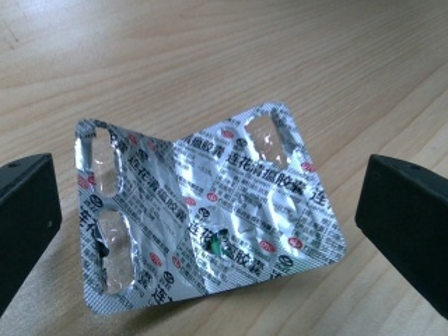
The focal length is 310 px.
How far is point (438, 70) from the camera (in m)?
0.161
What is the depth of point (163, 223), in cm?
10.0
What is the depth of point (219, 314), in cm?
9.9
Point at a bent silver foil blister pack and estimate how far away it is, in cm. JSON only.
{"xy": [216, 202], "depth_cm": 10.6}
